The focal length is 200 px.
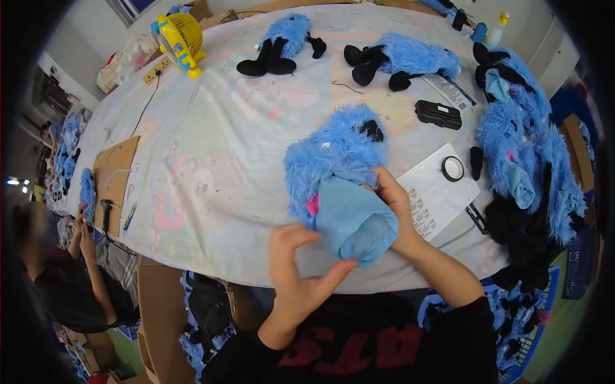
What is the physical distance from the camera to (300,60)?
0.434 meters

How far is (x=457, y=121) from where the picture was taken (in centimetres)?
30.5

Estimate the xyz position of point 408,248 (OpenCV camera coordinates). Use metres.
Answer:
(0.124, 0.073, 0.216)

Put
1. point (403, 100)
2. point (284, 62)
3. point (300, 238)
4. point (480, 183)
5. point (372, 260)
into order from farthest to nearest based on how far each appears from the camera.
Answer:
point (284, 62) > point (403, 100) > point (480, 183) > point (372, 260) > point (300, 238)

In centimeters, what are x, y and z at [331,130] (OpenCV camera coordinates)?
(3.6, -9.7, 31.0)

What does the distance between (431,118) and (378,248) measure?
0.944 feet

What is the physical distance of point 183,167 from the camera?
0.398 meters

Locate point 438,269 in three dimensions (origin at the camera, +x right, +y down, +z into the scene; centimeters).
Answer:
(17.9, 11.0, 21.2)

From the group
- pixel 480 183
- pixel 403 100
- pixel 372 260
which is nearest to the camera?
pixel 372 260

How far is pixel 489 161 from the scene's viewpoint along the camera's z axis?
26.2cm

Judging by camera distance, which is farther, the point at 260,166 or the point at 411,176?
the point at 260,166

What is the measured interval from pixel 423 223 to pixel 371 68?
12.72 inches

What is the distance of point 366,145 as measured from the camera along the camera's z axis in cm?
27.8

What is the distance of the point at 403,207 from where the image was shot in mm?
212

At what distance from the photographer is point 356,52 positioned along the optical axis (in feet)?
1.214

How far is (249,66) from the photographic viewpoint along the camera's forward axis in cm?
40.6

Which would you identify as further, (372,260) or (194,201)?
(194,201)

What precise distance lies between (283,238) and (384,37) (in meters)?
0.502

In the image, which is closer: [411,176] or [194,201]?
[411,176]

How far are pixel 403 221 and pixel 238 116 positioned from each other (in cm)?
39.2

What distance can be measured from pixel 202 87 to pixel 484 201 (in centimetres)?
76.1

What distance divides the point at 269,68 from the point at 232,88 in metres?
0.113

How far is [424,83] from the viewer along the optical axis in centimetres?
35.2
